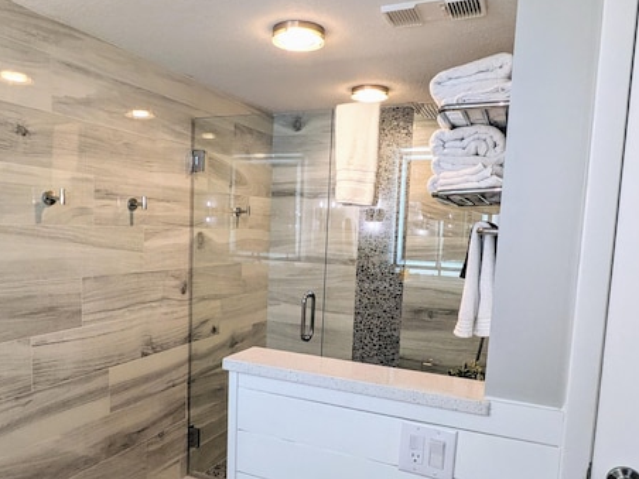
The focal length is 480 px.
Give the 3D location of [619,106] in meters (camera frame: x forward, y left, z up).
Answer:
(1.08, -0.63, 0.28)

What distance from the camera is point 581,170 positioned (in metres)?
1.10

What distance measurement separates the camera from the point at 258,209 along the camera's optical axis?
3.27m

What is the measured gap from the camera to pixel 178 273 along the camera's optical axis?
262cm

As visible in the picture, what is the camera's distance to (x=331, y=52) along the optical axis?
224 cm

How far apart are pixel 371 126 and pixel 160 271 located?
1.43 m

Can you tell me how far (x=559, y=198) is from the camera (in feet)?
3.66

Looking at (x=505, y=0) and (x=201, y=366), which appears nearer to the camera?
(x=505, y=0)

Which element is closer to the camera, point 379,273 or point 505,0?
point 505,0

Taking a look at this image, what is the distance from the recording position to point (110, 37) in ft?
6.85

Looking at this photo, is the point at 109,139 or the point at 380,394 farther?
the point at 109,139

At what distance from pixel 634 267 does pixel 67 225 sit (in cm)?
195

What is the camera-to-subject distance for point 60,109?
1.93 metres

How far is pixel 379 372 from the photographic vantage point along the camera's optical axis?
137 cm

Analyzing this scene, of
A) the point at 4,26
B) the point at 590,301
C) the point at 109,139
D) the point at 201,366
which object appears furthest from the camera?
the point at 201,366

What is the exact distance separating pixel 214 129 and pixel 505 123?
6.34ft

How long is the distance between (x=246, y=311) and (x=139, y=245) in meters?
1.07

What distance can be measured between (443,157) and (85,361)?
172 cm

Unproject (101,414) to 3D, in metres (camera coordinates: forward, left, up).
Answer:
(2.12, 1.03, -0.82)

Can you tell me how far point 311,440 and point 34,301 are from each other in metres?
1.25

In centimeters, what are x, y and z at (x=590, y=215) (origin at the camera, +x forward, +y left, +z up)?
(109, -59, 5)

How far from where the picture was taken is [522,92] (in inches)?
44.8

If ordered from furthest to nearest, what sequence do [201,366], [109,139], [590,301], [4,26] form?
[201,366], [109,139], [4,26], [590,301]
